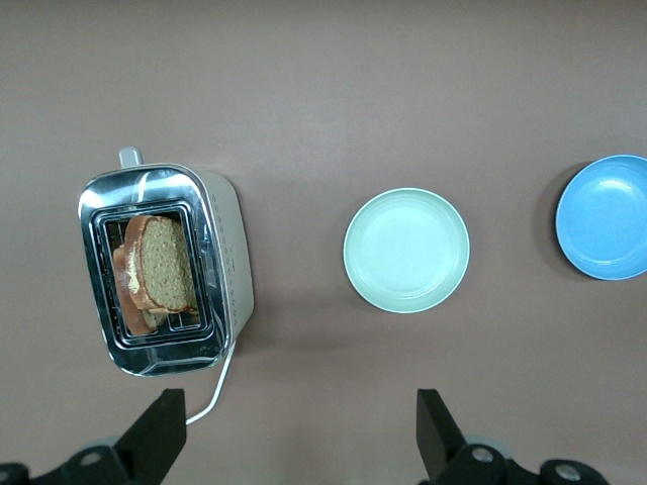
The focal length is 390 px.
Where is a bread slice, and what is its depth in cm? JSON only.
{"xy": [158, 268], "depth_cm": 42.0}
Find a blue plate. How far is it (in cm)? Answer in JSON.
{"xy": [601, 221], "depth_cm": 62.8}
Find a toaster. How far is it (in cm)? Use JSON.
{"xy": [194, 338], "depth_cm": 46.6}
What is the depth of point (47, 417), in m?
0.67
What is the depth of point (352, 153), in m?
0.62
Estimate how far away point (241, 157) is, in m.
0.62
